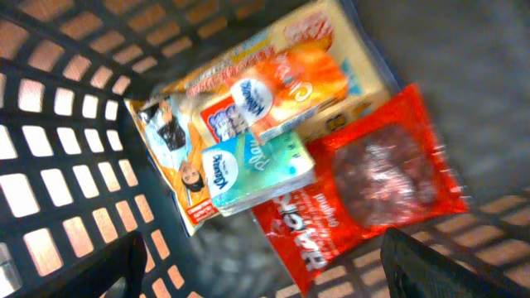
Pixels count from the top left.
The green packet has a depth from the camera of nineteen centimetres.
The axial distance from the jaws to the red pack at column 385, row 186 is eleven centimetres.
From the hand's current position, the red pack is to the right.
